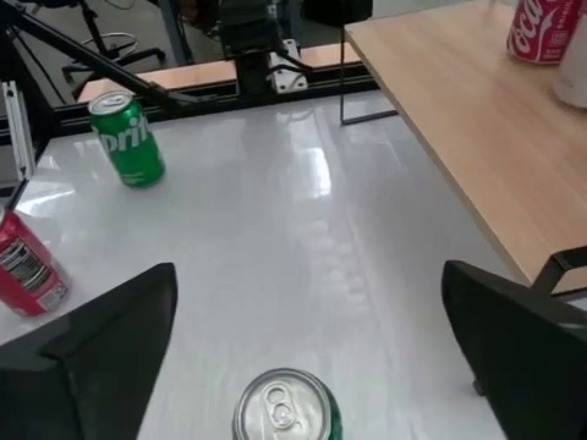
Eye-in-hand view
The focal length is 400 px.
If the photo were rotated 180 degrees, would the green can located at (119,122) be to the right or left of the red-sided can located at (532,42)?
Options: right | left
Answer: right
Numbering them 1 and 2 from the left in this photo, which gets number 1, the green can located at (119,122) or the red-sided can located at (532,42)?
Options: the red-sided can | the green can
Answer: the green can
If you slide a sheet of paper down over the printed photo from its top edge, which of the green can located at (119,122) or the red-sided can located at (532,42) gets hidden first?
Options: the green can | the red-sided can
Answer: the red-sided can
